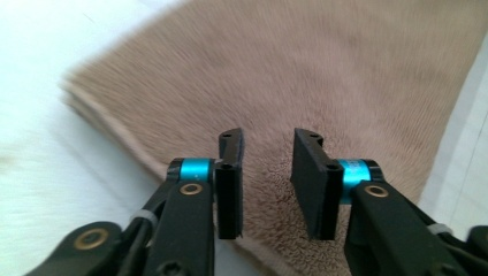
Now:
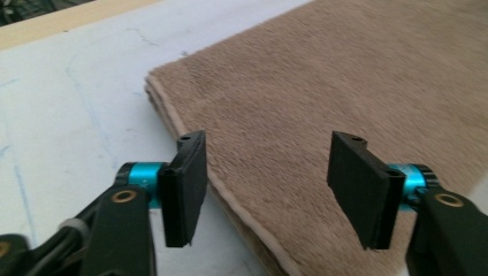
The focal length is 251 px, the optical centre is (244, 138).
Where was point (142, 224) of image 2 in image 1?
on the gripper
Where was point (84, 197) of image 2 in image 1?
out of view
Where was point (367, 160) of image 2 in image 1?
on the gripper
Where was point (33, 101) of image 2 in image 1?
out of view
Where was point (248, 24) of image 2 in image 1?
out of view
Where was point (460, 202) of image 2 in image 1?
on the gripper
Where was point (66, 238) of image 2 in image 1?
on the gripper
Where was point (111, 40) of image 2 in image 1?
out of view
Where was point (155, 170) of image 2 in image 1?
on the gripper
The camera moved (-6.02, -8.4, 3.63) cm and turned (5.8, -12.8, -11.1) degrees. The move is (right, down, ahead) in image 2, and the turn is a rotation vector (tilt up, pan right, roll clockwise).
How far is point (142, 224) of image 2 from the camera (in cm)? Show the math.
Same point in image 1: it moves with the camera, so can't triangulate
Depth: about 5.8 cm
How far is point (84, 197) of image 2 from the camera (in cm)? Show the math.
Same point in image 1: out of view, so can't triangulate
Depth: about 15.2 cm
